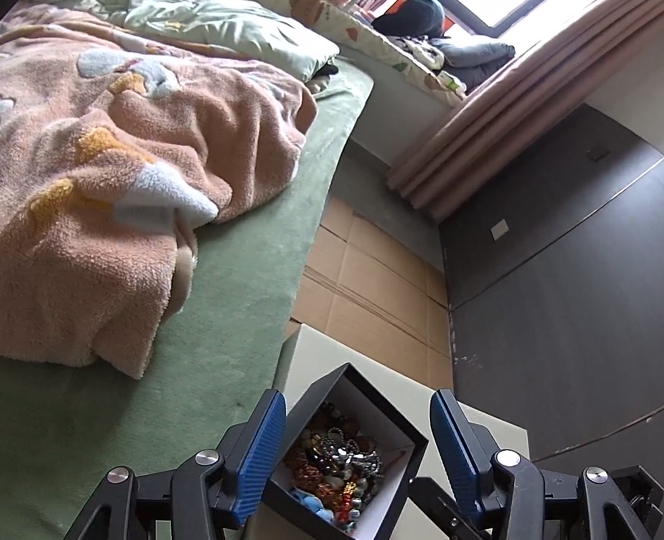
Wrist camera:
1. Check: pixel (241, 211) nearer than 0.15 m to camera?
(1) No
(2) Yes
1
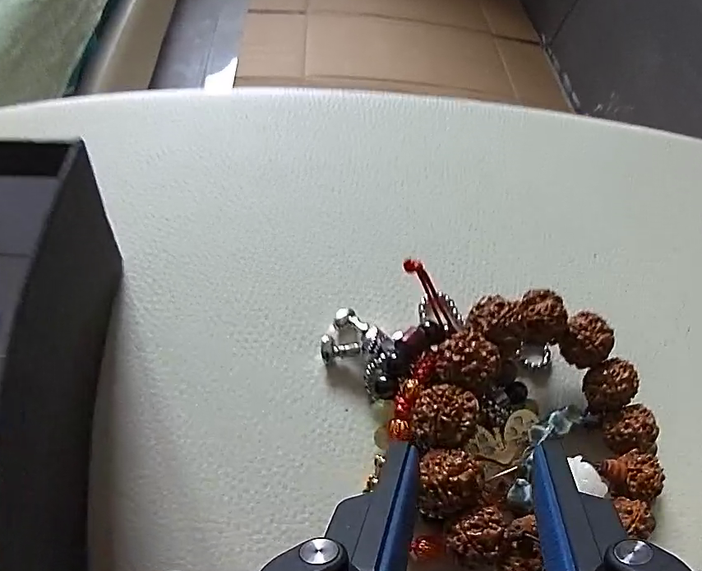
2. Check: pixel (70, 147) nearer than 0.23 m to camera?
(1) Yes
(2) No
1
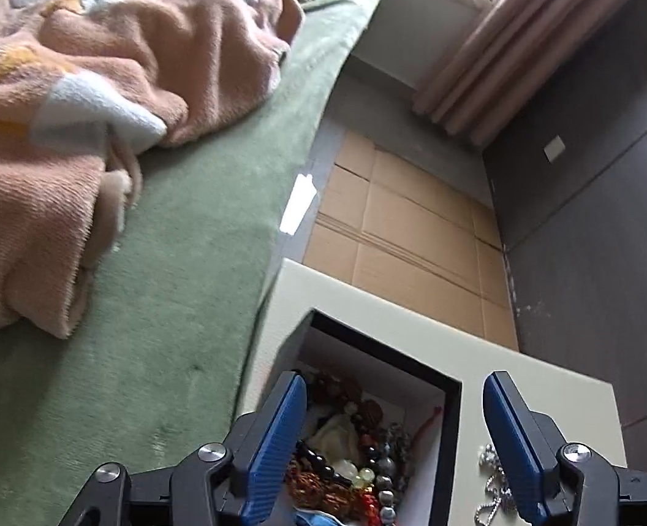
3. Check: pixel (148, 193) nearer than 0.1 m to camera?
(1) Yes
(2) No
2
